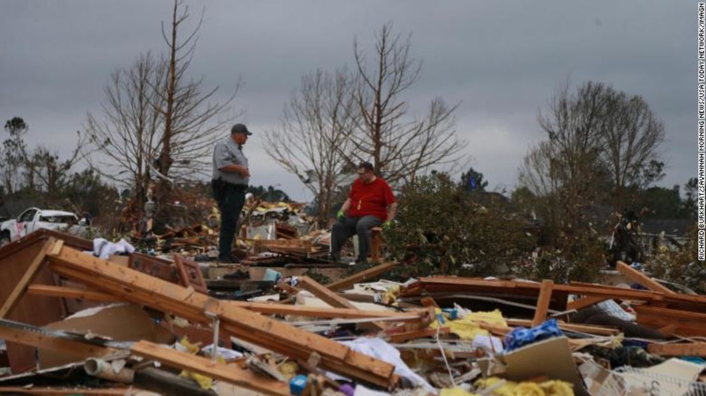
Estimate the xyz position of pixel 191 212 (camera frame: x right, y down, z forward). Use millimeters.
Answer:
(-4958, 448, 24328)

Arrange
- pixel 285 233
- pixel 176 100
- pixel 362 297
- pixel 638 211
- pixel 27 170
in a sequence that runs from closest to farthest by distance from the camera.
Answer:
pixel 362 297
pixel 285 233
pixel 176 100
pixel 638 211
pixel 27 170

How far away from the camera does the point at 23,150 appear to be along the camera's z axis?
4178 cm

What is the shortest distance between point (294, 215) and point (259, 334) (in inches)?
977

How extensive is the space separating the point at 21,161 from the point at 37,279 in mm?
38995

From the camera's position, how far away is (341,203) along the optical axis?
27234mm

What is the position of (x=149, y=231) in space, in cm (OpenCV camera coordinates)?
(-513, 83, 1998)

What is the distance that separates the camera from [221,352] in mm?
5324

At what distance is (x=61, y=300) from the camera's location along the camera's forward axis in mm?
5902

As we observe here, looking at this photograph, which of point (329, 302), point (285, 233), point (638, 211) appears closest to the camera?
point (329, 302)

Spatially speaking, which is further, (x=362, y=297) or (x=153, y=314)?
(x=362, y=297)

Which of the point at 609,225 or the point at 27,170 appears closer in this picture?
the point at 609,225

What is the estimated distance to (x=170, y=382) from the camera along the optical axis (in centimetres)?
448

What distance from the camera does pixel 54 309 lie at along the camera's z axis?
5906 millimetres

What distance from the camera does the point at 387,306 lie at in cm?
750

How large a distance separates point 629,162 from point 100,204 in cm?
2200

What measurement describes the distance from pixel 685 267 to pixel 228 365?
27.1 ft

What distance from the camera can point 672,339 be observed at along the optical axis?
686cm

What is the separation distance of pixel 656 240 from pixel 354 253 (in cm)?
1006

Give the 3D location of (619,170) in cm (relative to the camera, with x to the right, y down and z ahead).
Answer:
(1148, -121, 3425)

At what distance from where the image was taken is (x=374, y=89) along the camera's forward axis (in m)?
22.9

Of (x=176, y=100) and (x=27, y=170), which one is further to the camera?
(x=27, y=170)

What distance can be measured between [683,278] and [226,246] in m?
6.27
